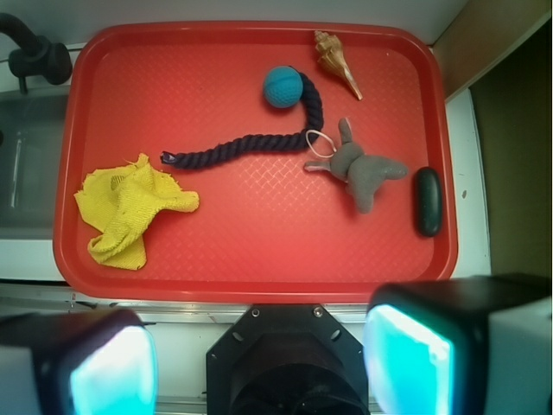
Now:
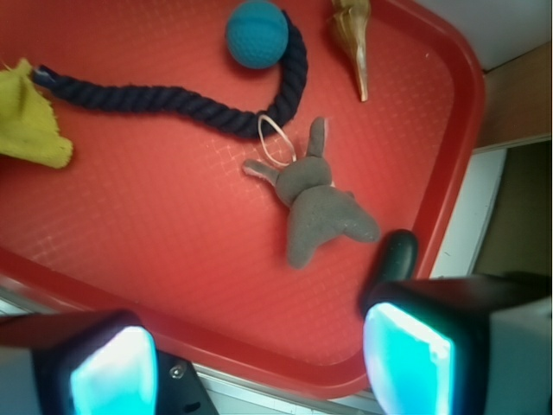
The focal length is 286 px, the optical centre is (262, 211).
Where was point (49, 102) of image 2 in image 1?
[169, 174]
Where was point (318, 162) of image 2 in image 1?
[352, 144]
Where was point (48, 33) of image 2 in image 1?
[149, 132]
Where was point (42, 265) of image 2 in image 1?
[200, 280]
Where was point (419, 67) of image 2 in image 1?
[386, 64]
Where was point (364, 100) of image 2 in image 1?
[360, 99]
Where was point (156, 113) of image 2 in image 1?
[239, 156]
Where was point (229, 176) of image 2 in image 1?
[298, 177]
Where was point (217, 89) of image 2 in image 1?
[268, 128]
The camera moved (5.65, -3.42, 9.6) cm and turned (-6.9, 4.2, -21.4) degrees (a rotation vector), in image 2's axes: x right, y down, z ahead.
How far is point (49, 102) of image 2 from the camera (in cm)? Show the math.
Same point in image 1: (169, 174)
Lens distortion: too large to triangulate
Depth by eye ≈ 18.5 cm
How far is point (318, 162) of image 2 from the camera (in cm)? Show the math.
Same point in image 1: (352, 144)
Lens distortion: small
With the camera's turn undone = (352, 144) rotated by (6.9, -4.2, 21.4) degrees = (357, 144)
Disparity in x = 357 - 318 = 39 px
Pixels from centre = 357 - 262 = 95 px
Depth = (focal length · move right - pixels from centre · move ahead) / disparity = (286 · 5.65 - 95 · 9.6) / 39 = (1615.9 - 912) / 39 = 703.9 / 39 = 18.0 cm
